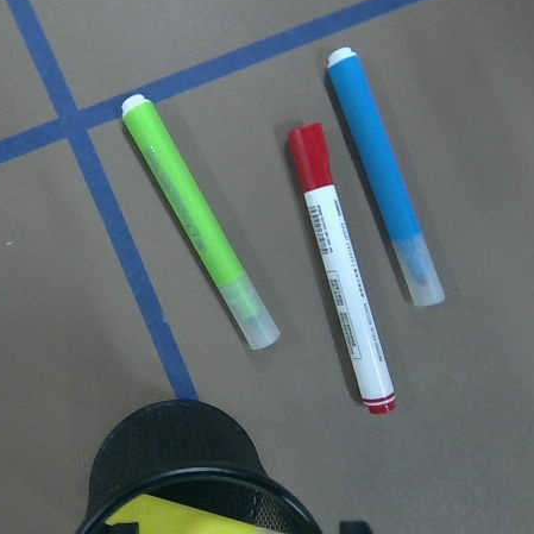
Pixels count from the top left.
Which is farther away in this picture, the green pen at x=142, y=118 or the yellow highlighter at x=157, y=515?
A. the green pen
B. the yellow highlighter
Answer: A
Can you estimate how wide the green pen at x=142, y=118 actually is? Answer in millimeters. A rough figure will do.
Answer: 15 mm
